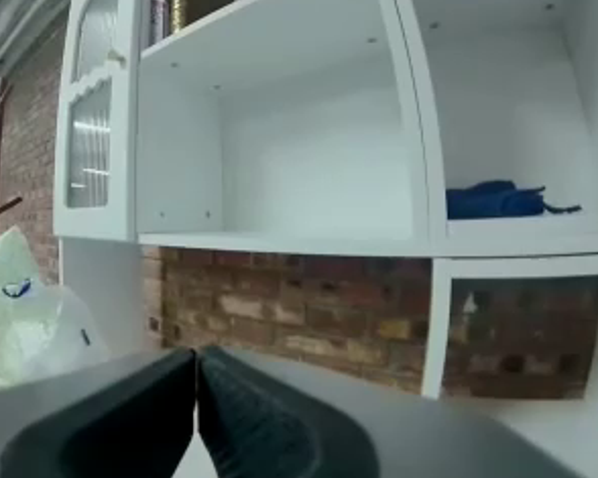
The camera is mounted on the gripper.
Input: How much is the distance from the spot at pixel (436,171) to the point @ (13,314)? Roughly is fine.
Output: approx. 36 cm
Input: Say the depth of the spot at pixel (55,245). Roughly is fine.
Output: approx. 111 cm
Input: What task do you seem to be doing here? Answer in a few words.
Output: Unclear; the gripper is facing a shelving unit
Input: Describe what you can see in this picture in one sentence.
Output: A white shelving unit with a small glass-paned door stands against a brick wall, with a dark blue fabric-like item on a right-hand shelf, a pale translucent plastic-looking item at the left, and dark gripper fingers at the bottom.
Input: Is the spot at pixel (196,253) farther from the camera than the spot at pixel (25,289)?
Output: yes
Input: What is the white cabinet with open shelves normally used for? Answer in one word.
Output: Storage
